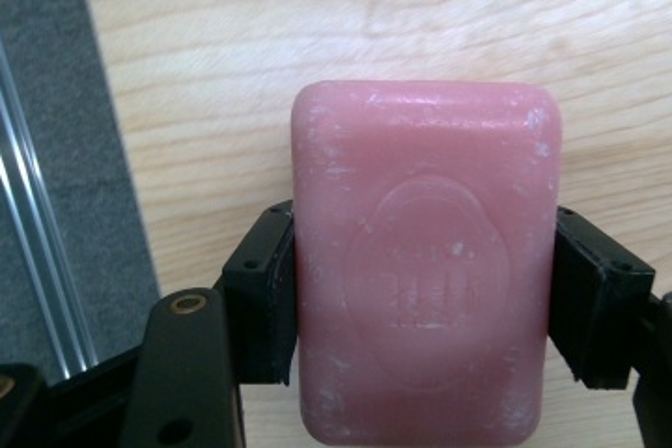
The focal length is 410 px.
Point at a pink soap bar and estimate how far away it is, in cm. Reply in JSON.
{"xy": [426, 157], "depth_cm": 7.7}
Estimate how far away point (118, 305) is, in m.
0.883
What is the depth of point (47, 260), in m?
0.877
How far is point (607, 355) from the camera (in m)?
0.075
